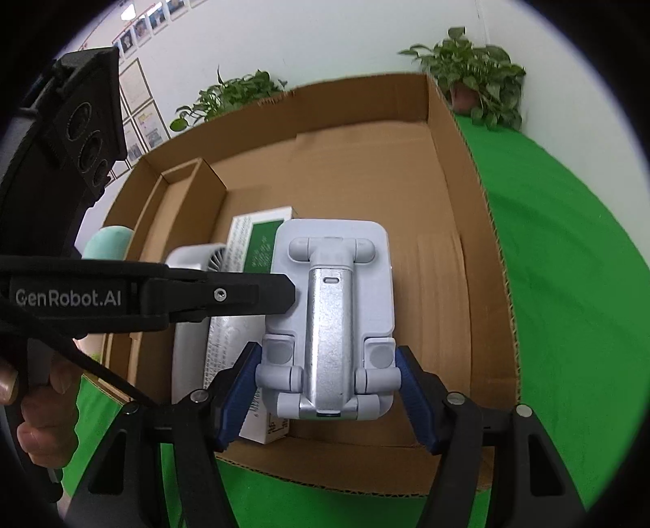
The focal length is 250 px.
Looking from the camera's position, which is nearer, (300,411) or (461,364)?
(300,411)

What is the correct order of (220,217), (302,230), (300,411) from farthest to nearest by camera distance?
(220,217) > (302,230) > (300,411)

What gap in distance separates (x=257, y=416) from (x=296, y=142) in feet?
0.951

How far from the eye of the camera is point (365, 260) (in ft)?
0.403

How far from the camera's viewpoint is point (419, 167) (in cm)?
21.3

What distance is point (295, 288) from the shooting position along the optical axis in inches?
4.74

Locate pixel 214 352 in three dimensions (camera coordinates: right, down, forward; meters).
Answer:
(-0.079, 0.052, 0.160)

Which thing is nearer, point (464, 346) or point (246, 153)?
point (464, 346)

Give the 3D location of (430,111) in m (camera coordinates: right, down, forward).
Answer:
(0.113, -0.181, 0.208)

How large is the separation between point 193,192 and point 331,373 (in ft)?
0.736

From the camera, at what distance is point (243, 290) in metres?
0.098

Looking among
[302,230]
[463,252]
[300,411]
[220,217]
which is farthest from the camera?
[220,217]

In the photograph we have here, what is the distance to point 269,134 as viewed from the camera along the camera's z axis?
0.275m

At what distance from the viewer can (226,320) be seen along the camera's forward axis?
6.51 inches

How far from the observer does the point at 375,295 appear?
0.119m

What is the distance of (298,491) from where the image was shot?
140mm

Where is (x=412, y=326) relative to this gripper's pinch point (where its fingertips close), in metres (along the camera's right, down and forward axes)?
(0.059, -0.004, 0.035)

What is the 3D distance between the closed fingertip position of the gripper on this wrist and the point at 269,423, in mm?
67

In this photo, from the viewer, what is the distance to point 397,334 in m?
0.166

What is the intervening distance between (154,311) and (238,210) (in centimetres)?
20.7

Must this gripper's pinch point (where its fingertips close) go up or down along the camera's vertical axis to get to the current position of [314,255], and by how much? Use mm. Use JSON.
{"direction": "up", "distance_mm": 48}

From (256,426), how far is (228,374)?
0.231 ft

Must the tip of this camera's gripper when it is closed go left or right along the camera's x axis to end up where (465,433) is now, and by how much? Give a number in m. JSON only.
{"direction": "right", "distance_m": 0.040}

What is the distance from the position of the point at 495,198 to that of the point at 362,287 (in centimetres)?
33.0

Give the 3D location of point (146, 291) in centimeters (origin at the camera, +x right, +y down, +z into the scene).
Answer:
(-6.2, 0.4, 7.1)

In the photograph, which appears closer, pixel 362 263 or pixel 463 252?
pixel 362 263

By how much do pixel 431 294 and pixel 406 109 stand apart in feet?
0.688
